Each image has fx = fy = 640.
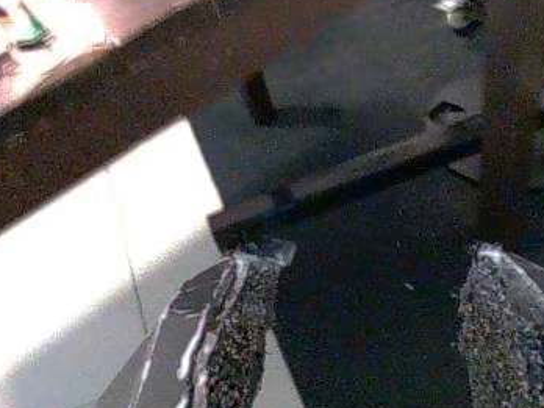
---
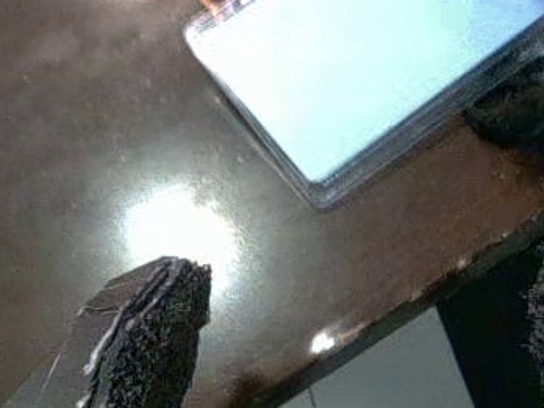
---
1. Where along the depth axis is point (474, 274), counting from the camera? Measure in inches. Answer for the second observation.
6.3 in.
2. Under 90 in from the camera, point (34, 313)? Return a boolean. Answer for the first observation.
True
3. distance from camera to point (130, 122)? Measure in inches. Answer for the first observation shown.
14.1 in.
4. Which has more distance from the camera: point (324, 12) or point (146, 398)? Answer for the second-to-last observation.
Point (324, 12).
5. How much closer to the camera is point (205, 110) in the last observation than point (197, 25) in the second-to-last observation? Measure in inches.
6.4 in.
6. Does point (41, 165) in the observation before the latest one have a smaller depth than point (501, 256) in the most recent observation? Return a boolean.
False
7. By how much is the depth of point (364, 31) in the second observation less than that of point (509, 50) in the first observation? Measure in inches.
17.3 in.
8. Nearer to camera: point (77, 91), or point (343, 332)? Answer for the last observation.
Point (343, 332).
